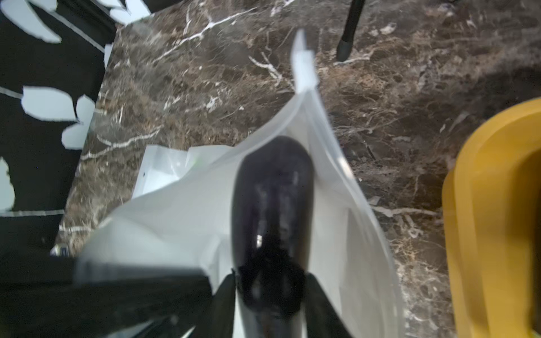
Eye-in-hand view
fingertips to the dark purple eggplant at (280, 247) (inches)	1.2
